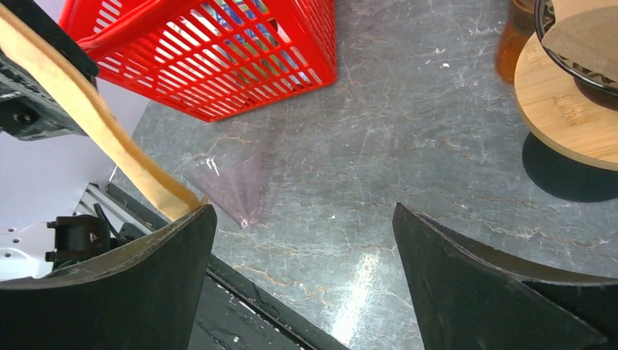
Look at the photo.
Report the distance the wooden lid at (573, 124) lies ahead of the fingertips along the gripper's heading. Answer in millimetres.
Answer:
~55 mm
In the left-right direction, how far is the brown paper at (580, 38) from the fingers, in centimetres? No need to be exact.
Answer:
11 cm right
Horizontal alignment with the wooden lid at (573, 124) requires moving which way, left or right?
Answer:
Right
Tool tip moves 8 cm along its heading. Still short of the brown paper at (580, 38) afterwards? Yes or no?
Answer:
No
